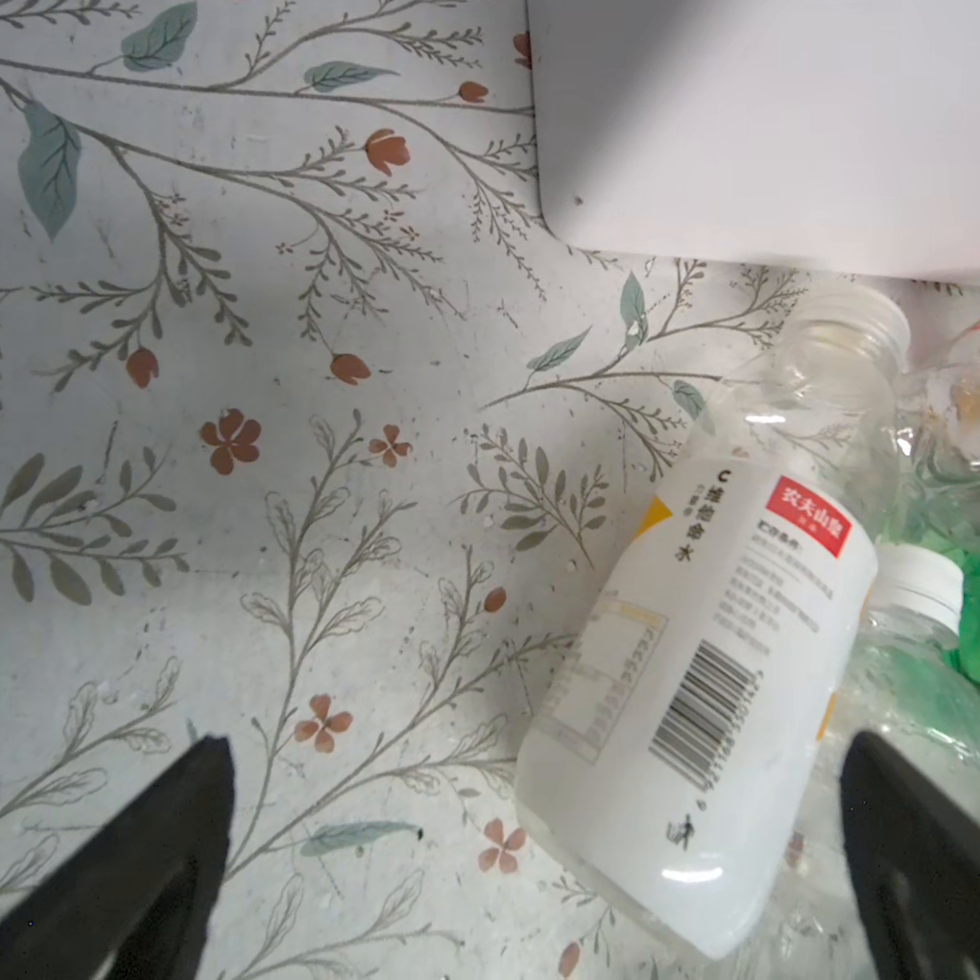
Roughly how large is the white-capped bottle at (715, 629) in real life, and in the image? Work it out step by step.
Physical span ≈ 18.2 cm
Edge pixels: (614, 903), (842, 287)
Span in the image = √((842 − 614)² + (903 − 287)²) = 657 px
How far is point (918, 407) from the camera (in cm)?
22.9
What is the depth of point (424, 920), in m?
0.179
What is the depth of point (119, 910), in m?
0.069
